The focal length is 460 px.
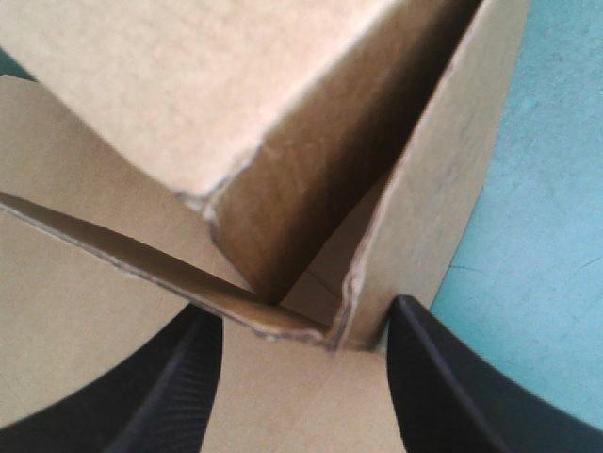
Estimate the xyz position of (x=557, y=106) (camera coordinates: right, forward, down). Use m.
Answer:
(0.136, 0.249, -0.052)

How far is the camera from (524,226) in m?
0.24

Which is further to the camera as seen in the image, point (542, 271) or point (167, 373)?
point (542, 271)

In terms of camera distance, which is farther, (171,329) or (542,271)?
(542,271)

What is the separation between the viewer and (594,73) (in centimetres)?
24.7

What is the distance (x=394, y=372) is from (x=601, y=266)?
16.6cm

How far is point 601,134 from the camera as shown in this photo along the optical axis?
0.786ft

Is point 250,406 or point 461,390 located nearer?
point 461,390

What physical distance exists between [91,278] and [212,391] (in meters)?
0.23

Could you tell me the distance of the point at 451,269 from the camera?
0.802 ft

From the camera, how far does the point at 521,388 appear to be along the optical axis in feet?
0.26

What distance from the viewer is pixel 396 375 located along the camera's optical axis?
0.367 ft

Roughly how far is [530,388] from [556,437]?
0.18 m

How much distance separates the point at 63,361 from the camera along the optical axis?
0.30m

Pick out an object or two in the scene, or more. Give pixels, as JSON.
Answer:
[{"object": "box", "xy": [142, 75]}]

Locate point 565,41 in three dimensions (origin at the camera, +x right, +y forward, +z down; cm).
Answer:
(14.4, 25.5, -8.8)

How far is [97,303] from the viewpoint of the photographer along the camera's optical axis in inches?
11.89

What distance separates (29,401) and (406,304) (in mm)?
293
